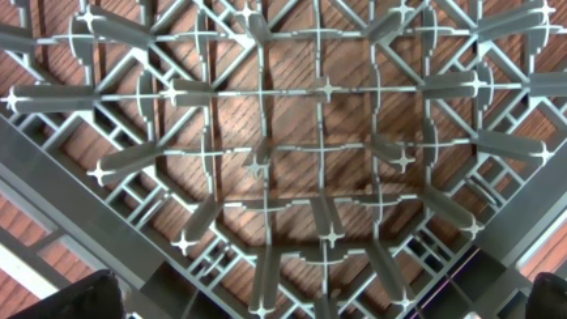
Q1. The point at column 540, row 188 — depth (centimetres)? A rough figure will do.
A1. The point at column 540, row 188 sits about 27 cm away.

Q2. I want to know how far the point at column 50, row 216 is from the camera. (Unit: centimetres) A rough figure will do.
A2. Looks like 25 cm.

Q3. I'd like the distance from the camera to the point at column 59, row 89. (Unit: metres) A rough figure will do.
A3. Looks like 0.24 m.

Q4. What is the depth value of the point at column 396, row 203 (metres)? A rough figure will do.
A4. The camera is 0.28 m from the point at column 396, row 203.

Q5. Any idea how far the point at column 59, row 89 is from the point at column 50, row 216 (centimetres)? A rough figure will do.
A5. I get 7 cm.

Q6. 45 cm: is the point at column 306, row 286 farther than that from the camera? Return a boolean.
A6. false

